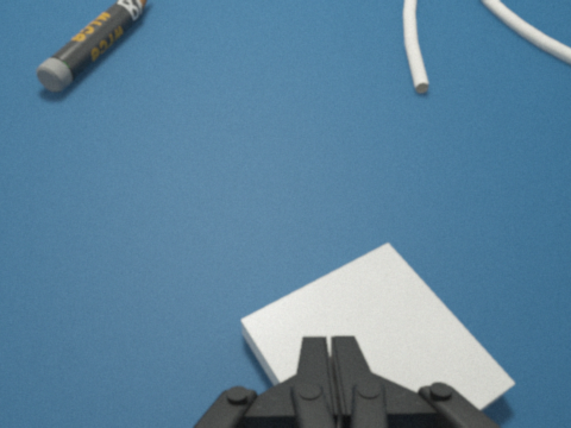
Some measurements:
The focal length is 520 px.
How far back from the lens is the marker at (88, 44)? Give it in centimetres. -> 23.8 centimeters
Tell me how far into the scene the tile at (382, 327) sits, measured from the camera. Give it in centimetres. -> 15.6 centimeters
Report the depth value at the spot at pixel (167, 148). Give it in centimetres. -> 21.3 centimeters
